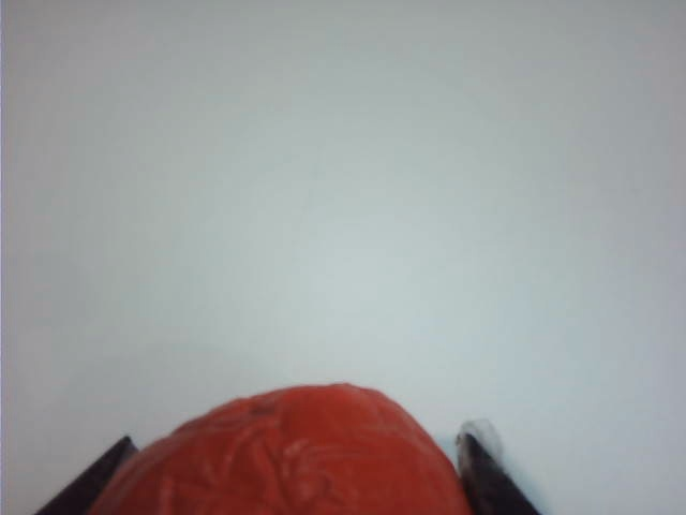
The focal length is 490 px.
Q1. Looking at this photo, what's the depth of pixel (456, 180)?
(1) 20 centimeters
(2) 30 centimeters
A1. (1) 20 centimeters

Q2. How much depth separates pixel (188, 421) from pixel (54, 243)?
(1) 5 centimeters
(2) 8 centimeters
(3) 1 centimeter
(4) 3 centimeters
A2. (1) 5 centimeters

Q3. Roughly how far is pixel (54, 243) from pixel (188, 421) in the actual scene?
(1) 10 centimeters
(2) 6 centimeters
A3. (1) 10 centimeters

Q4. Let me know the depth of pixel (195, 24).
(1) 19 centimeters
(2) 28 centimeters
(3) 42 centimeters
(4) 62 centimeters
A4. (2) 28 centimeters

